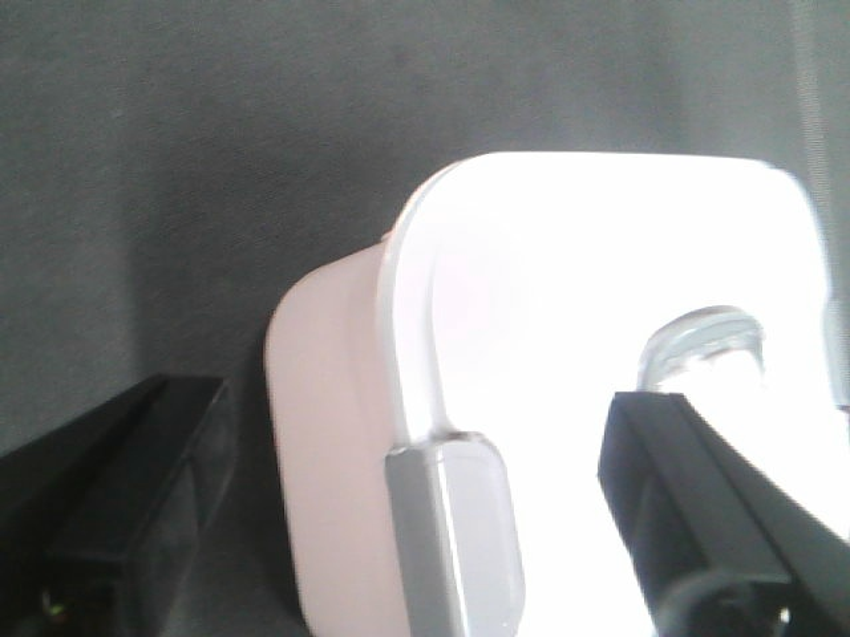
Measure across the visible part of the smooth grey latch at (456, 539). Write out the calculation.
Physical span: about 3.4 cm
Edges: (399, 549), (516, 530)
Span in pixels = sqrt((516 - 399)^2 + (549 - 530)^2) = 119 px
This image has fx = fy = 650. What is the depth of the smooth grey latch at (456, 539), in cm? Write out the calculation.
Distance from the camera = focal length * physical span / span in pixels = 650 * 3.4 / 119 = 18.6 cm
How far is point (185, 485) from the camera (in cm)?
9.4
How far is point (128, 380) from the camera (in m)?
0.29
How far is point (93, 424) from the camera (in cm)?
9.5
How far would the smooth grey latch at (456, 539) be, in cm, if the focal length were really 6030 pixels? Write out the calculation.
Distance from the camera = focal length * physical span / span in pixels = 6030 * 3.4 / 119 = 172.3 cm
